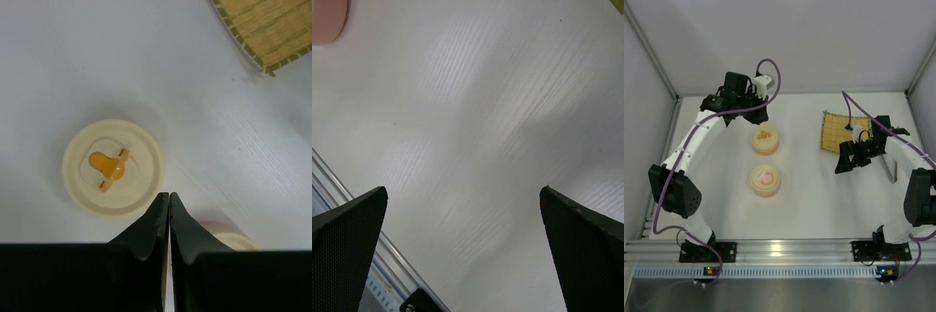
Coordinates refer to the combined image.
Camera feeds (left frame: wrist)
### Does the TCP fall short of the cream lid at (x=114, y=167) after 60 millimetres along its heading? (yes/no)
yes

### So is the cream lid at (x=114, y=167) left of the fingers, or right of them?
left

